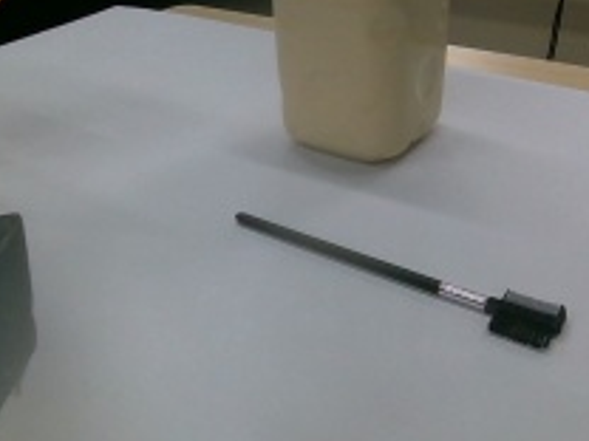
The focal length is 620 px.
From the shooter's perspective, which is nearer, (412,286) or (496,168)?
(412,286)

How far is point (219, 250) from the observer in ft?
1.004

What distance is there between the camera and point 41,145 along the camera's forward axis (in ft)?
1.371

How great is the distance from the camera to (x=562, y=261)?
0.931 ft

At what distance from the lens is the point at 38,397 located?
23.5 centimetres

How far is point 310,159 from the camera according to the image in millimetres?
376

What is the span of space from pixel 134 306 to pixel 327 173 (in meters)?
0.142

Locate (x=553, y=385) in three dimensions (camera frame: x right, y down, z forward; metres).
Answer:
(0.093, 0.059, 0.226)

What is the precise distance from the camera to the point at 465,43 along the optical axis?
1589mm

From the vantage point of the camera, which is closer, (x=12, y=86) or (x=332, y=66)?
(x=332, y=66)

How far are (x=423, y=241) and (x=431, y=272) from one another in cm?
2.4

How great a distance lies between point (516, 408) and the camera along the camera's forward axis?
0.220 metres

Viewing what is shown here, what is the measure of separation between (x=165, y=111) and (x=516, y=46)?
129.2 centimetres

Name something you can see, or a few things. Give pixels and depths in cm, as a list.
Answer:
- cream square cup [361, 46]: 32.0 cm

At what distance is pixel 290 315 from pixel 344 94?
13.8 centimetres

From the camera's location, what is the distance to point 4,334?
3.09 inches

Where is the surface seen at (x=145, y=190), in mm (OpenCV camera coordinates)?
(-88, -18, 359)

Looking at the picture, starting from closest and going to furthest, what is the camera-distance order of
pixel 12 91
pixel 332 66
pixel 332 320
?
pixel 332 320 → pixel 332 66 → pixel 12 91
